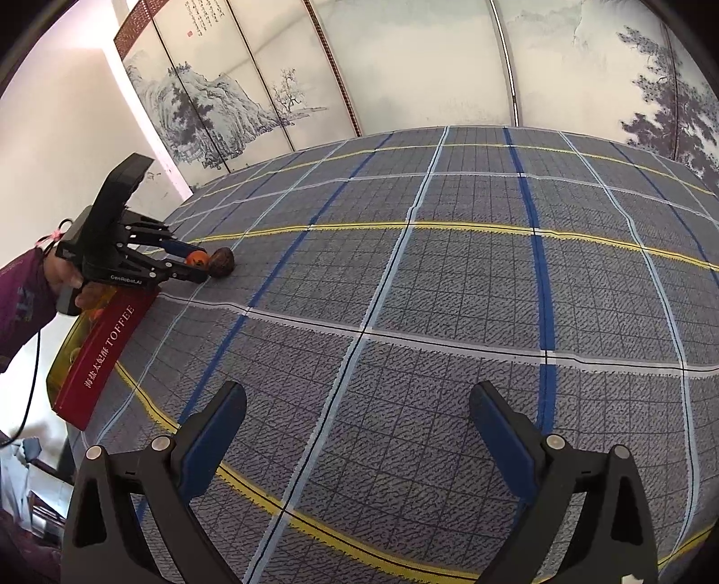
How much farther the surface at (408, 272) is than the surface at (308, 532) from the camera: 9 centimeters.
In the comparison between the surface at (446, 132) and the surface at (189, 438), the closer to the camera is the surface at (189, 438).
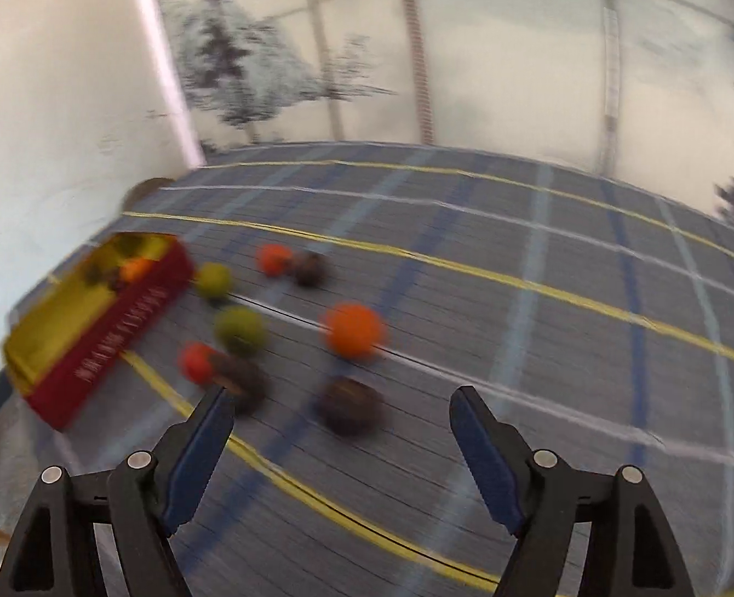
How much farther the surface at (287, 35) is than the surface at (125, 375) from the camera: 75 centimeters.
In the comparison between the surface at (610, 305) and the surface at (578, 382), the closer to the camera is the surface at (578, 382).
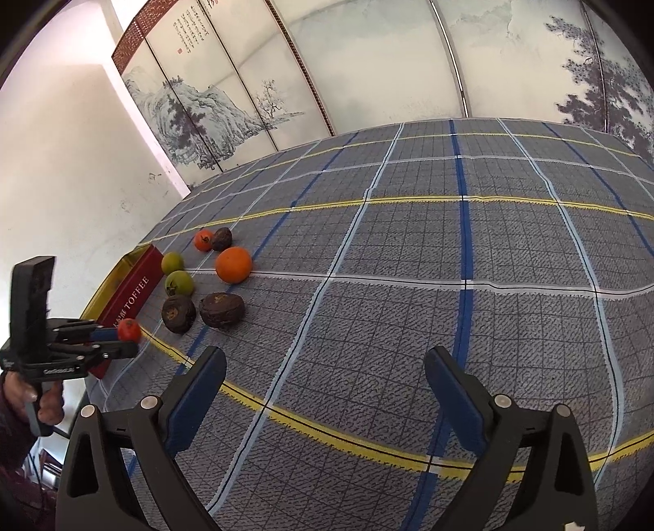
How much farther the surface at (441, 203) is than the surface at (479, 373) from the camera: 11 centimeters.
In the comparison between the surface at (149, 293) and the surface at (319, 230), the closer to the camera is the surface at (319, 230).
